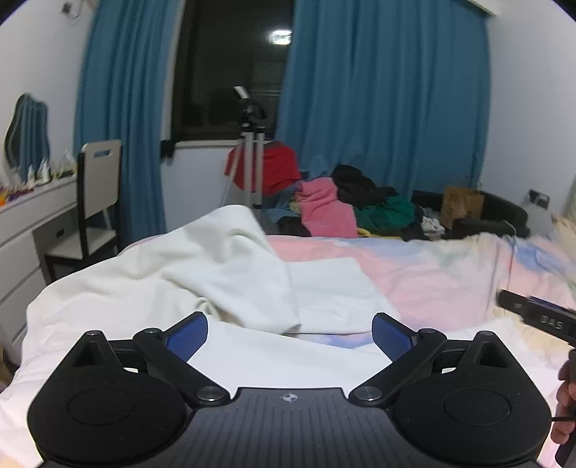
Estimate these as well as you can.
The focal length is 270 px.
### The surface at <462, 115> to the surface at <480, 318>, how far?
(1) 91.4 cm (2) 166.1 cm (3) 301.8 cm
2

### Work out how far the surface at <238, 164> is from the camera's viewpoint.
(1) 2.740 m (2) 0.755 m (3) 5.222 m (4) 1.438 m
4

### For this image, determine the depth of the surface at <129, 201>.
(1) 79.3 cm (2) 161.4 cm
2

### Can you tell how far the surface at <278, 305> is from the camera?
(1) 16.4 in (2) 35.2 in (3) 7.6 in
1

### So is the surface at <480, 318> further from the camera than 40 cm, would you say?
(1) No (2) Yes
2

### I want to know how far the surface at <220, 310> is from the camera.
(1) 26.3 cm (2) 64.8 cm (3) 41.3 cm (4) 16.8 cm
3

